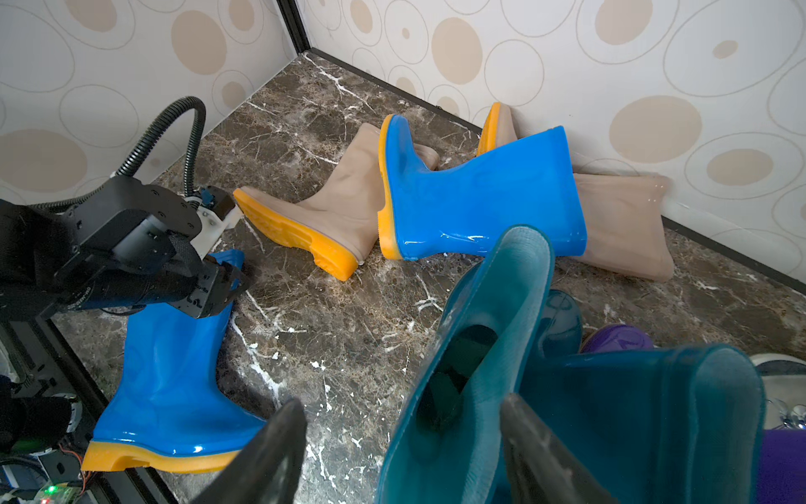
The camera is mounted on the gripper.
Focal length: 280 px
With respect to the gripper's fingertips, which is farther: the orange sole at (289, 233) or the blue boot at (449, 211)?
orange sole
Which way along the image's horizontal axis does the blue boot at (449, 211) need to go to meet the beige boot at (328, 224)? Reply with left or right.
left
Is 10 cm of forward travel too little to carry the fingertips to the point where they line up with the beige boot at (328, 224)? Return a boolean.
True
